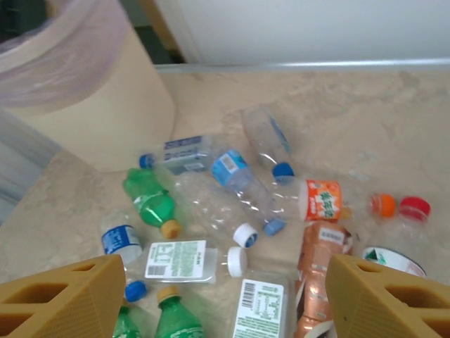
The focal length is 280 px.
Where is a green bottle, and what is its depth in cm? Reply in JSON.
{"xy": [153, 202], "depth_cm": 45.5}
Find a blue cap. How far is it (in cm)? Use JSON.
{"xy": [136, 289], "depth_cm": 40.5}
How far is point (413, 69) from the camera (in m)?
0.49
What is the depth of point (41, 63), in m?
0.36
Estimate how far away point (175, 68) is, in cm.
78.1
